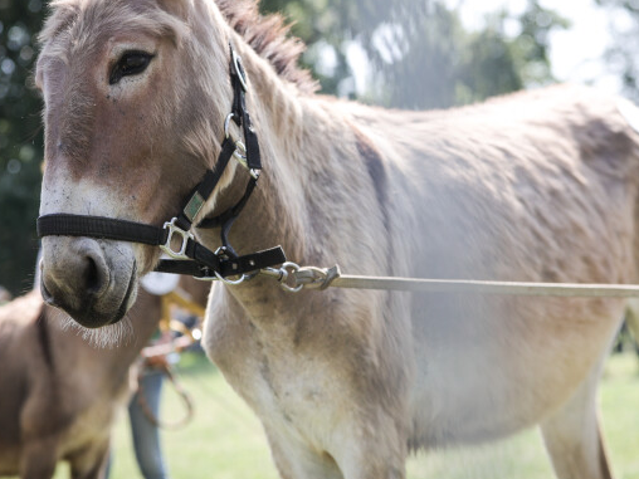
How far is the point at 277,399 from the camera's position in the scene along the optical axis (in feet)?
7.56

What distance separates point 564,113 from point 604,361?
50.5 inches

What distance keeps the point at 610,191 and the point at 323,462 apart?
197cm

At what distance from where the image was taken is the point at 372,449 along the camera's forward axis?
2.20m

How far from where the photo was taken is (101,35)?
1833 millimetres

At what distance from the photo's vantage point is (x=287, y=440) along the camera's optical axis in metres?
2.43

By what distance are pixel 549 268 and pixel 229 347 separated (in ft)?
4.58

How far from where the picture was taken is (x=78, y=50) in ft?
6.00

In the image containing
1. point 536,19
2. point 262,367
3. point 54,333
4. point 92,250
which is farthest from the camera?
point 536,19

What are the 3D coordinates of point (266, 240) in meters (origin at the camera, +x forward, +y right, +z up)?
(2.22, -0.16, 0.00)

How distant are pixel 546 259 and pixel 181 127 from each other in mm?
1752

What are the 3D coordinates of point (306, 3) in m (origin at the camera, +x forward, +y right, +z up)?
(14.15, -0.25, 4.48)

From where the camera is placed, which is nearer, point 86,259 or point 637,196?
point 86,259

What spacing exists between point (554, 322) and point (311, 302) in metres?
1.22

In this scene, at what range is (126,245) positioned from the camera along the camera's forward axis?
1.77 m

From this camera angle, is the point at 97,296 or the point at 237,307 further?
the point at 237,307

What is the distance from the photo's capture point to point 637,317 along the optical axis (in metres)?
3.64

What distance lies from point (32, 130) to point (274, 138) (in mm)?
699

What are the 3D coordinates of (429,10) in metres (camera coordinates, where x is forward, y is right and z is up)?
(4.49, 0.67, 1.39)

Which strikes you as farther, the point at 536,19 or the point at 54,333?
the point at 536,19

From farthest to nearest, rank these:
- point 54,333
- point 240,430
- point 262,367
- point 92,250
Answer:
point 240,430
point 54,333
point 262,367
point 92,250

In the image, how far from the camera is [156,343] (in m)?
6.04

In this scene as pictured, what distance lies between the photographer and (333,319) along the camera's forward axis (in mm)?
2222
